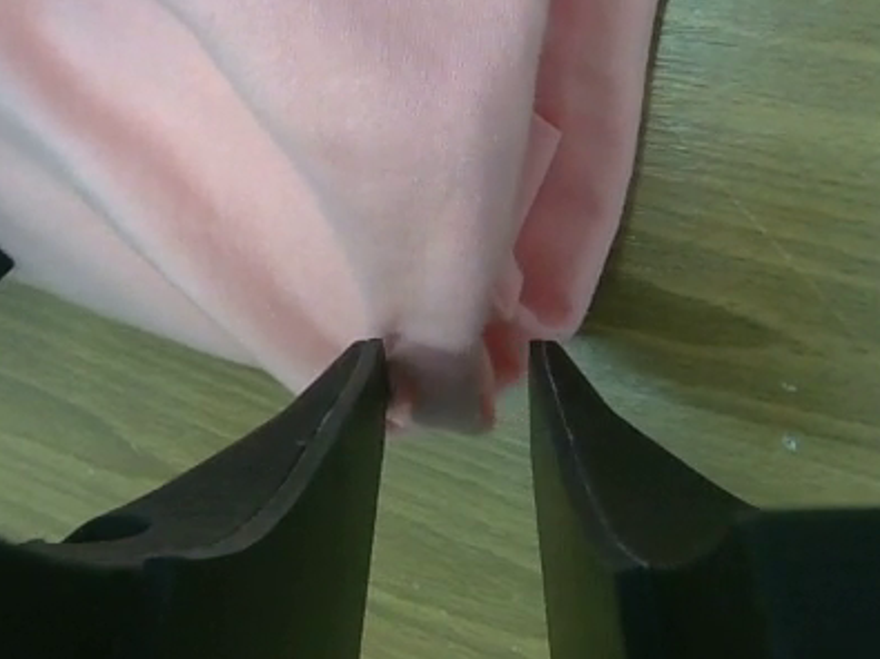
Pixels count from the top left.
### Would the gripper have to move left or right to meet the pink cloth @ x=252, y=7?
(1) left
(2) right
(1) left

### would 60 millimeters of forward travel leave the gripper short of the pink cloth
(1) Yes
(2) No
(2) No

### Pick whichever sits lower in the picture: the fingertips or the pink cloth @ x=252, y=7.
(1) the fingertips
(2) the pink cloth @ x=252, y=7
(1) the fingertips

